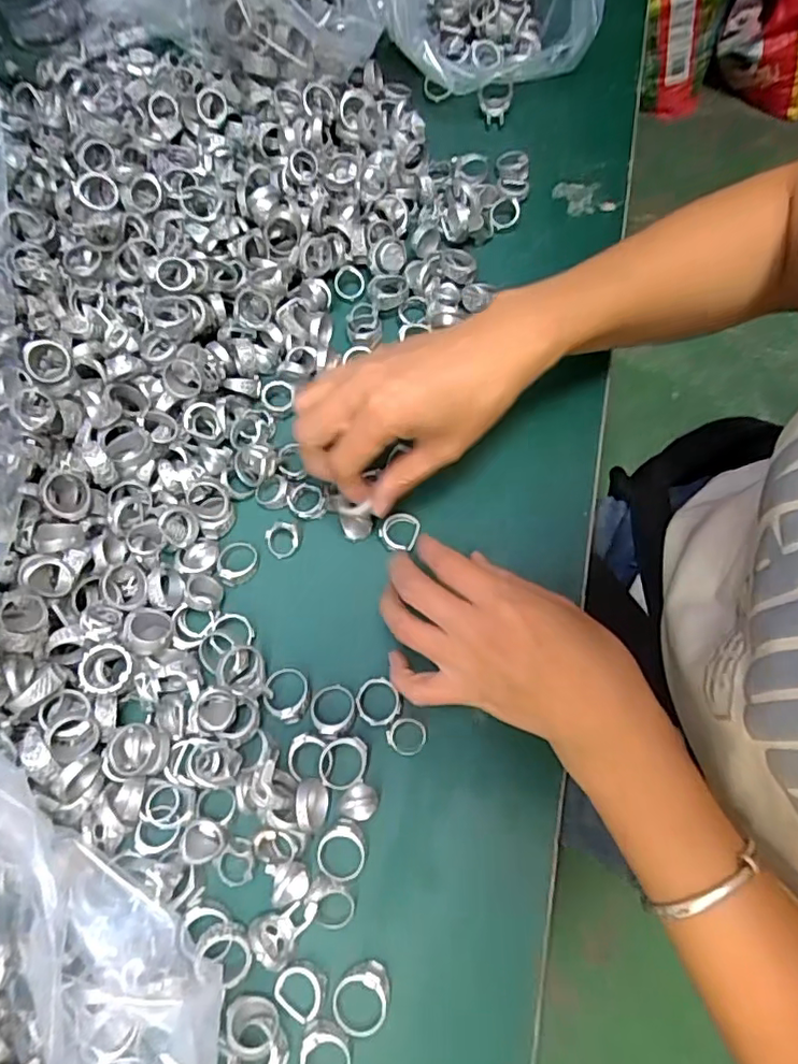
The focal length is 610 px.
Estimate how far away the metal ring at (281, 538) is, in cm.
36.8
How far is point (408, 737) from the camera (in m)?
0.323
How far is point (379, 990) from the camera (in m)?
0.278
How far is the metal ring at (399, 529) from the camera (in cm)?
36.6
